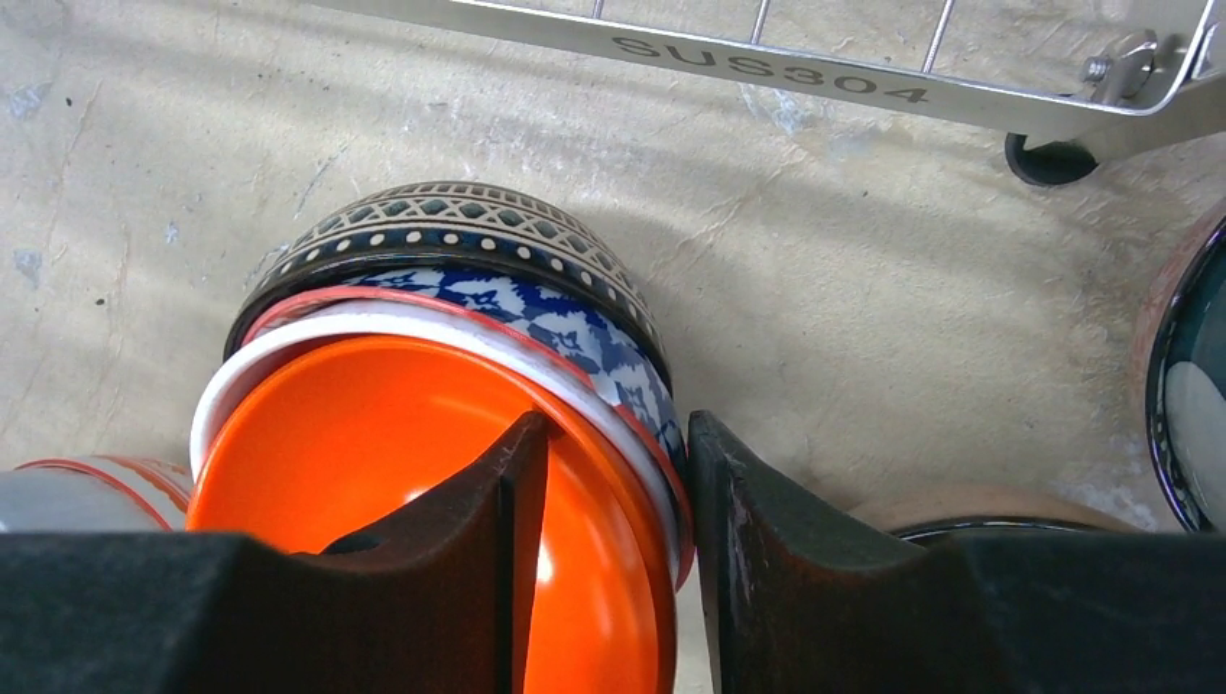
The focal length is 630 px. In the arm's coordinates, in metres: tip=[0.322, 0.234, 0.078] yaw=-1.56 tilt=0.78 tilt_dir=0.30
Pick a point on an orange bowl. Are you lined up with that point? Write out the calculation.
Orange bowl: at (362, 492)
Spot straight below the gripper: (618, 421)
Offset right in the picture ~ -0.061 m
Offset up in the picture ~ -0.019 m
Picture right, in the arm's axes = (cos(yaw), sin(yaw)) = (cos(-1.56), sin(-1.56)) = (0.011, -1.000)
Picture up, in the arm's axes = (-sin(yaw), cos(yaw)) = (1.000, 0.011)
Move = offset right * picture right + offset up * picture up = -0.061 * (0.011, -1.000) + (-0.019) * (1.000, 0.011) = (-0.020, 0.061) m
Target = tip + move = (0.322, 0.234) + (-0.020, 0.061) = (0.302, 0.295) m
Length of the move = sqrt((-0.020)**2 + 0.061**2) = 0.064 m
Lined up (within 0.02 m)? 0.064 >= 0.02, so no
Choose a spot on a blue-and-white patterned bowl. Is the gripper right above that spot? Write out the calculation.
Blue-and-white patterned bowl: at (579, 326)
Spot straight below the gripper: (618, 421)
Offset right in the picture ~ -0.002 m
Offset up in the picture ~ 0.024 m
Picture right, in the arm's axes = (cos(yaw), sin(yaw)) = (cos(-1.56), sin(-1.56)) = (0.011, -1.000)
Picture up, in the arm's axes = (-sin(yaw), cos(yaw)) = (1.000, 0.011)
Move = offset right * picture right + offset up * picture up = -0.002 * (0.011, -1.000) + 0.024 * (1.000, 0.011) = (0.024, 0.002) m
Target = tip + move = (0.322, 0.234) + (0.024, 0.002) = (0.346, 0.236) m
Length of the move = sqrt(0.024**2 + 0.002**2) = 0.024 m
Lined up (within 0.02 m)? 0.024 >= 0.02, so no
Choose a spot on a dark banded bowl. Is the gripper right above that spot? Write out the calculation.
Dark banded bowl: at (448, 217)
Spot straight below the gripper: (618, 421)
Offset right in the picture ~ -0.032 m
Offset up in the picture ~ 0.046 m
Picture right, in the arm's axes = (cos(yaw), sin(yaw)) = (cos(-1.56), sin(-1.56)) = (0.011, -1.000)
Picture up, in the arm's axes = (-sin(yaw), cos(yaw)) = (1.000, 0.011)
Move = offset right * picture right + offset up * picture up = -0.032 * (0.011, -1.000) + 0.046 * (1.000, 0.011) = (0.046, 0.033) m
Target = tip + move = (0.322, 0.234) + (0.046, 0.033) = (0.368, 0.267) m
Length of the move = sqrt(0.046**2 + 0.033**2) = 0.057 m
Lined up (within 0.02 m)? 0.057 >= 0.02, so no
